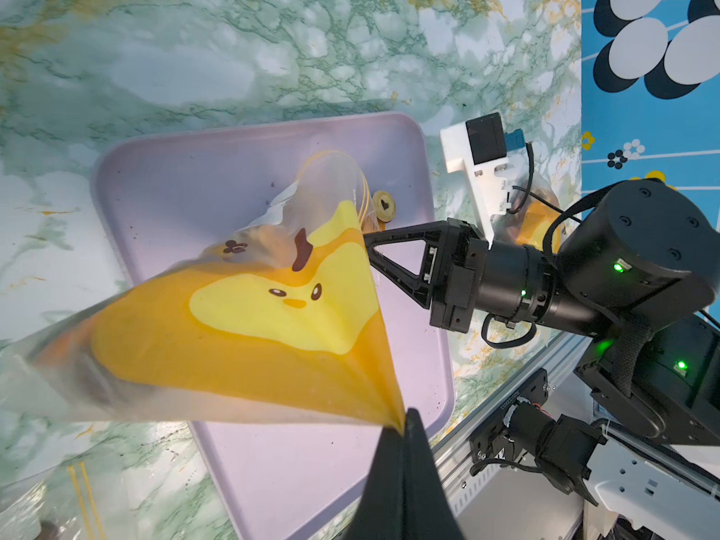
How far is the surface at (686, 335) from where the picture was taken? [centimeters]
17.0

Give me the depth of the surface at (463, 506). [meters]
0.496

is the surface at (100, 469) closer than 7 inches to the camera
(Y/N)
N

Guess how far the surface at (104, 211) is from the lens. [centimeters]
22.2

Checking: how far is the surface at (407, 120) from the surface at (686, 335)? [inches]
10.9

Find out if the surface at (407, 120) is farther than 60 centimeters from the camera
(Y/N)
N

